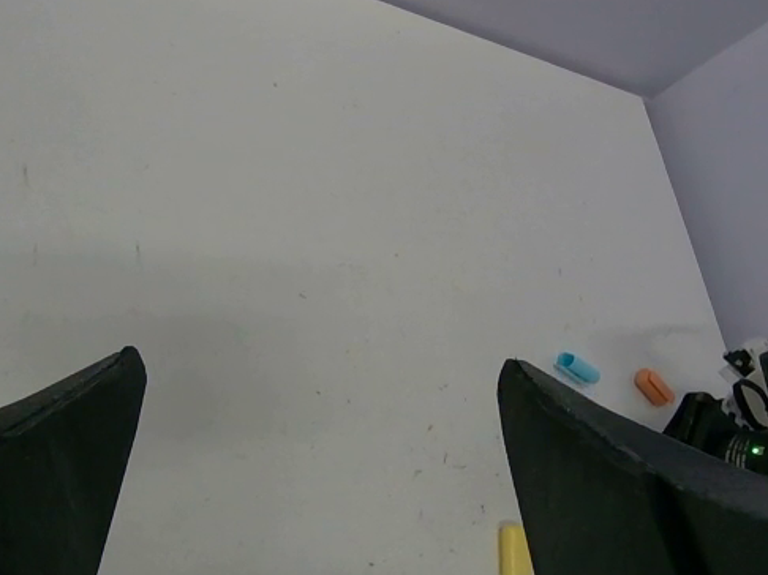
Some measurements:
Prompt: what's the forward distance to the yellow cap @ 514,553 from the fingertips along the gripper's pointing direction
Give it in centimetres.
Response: 7.4 cm

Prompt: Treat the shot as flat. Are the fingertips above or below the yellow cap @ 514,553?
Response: above

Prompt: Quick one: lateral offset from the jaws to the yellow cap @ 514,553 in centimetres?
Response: right: 13.9 cm

